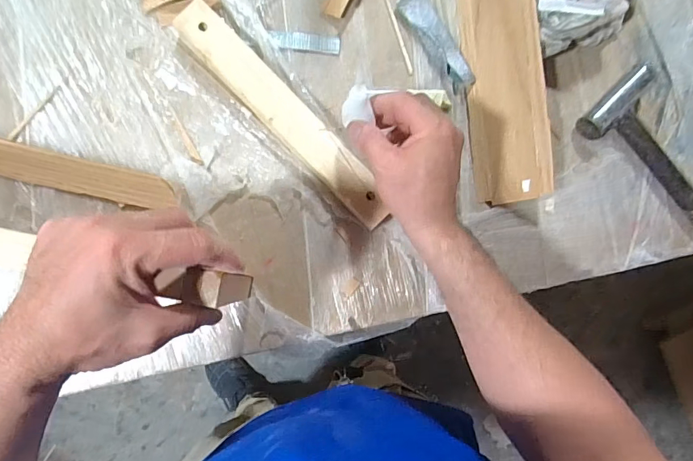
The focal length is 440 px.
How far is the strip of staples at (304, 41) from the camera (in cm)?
48.1
